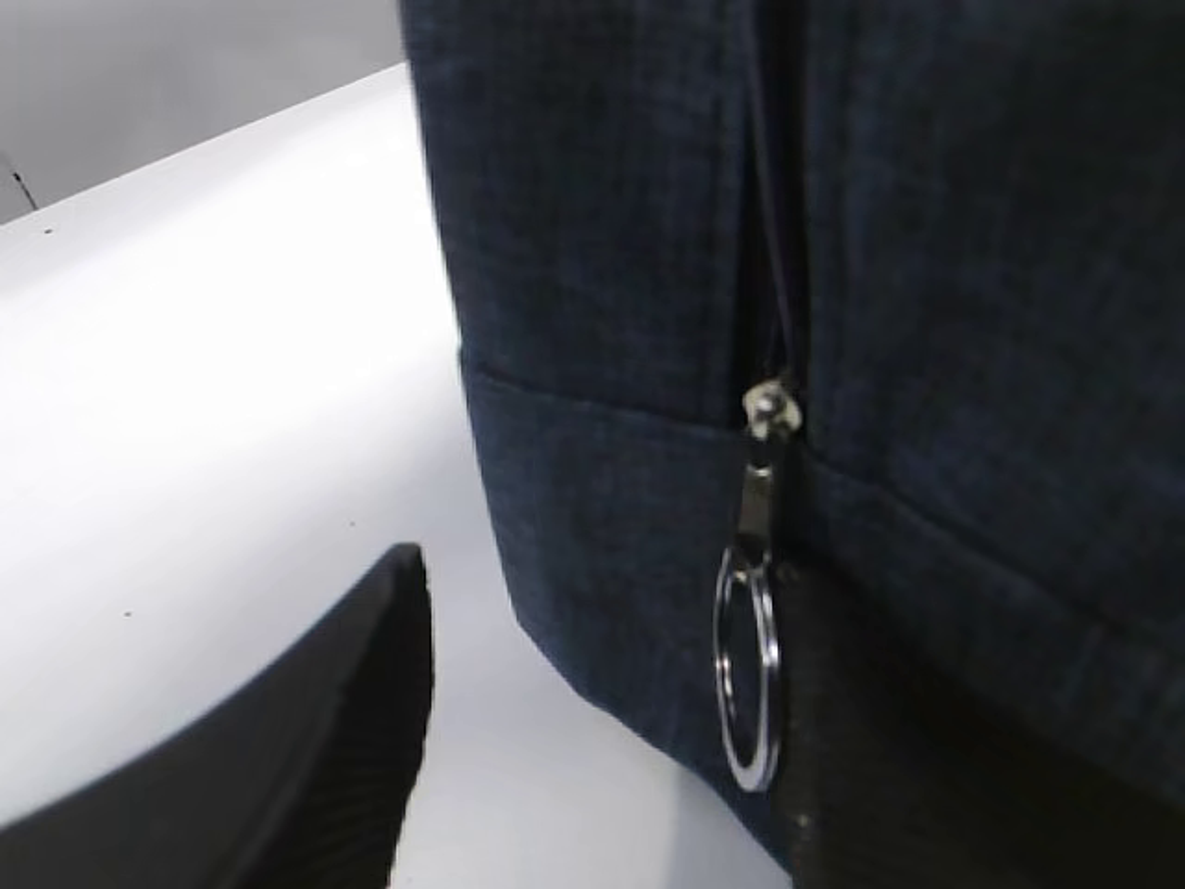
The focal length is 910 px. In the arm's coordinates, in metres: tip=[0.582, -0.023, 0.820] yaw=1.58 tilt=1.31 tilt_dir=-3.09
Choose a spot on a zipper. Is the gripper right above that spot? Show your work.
Zipper: pixel (771, 402)
Spot straight below the gripper: (653, 869)
Offset right in the image ≈ 0.025 m
Offset up in the image ≈ 0.001 m
Image right, in the arm's axes = (cos(yaw), sin(yaw)) = (cos(1.58), sin(1.58)) = (-0.009, 1.000)
Image up, in the arm's axes = (-sin(yaw), cos(yaw)) = (-1.000, -0.009)
Move = offset right × image right + offset up × image up = 0.025 × (-0.009, 1.000) + 0.001 × (-1.000, -0.009) = (-0.001, 0.025) m
Goal = tip + move = (0.582, -0.023) + (-0.001, 0.025) = (0.581, 0.002) m
Length of the move = √((-0.001)² + 0.025²) = 0.025 m
Lined up (within 0.02 m)? 0.025 ≥ 0.02, so no
